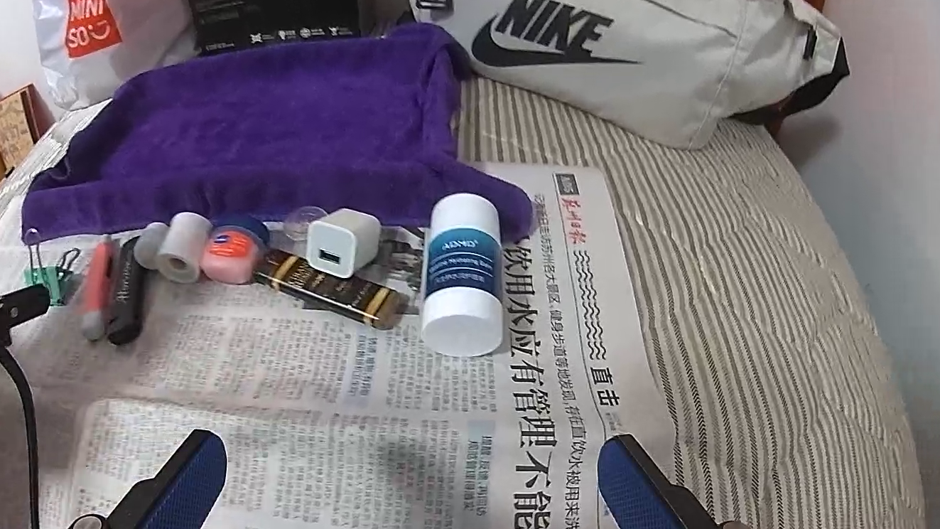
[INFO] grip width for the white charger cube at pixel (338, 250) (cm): 3.7
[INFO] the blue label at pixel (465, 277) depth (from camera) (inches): 7.3
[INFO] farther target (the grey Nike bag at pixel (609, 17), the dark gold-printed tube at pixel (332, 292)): grey Nike bag
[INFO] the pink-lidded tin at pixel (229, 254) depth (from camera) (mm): 220
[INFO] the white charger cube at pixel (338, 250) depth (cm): 21.2
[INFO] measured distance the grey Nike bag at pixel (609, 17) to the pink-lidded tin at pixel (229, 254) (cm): 31.6
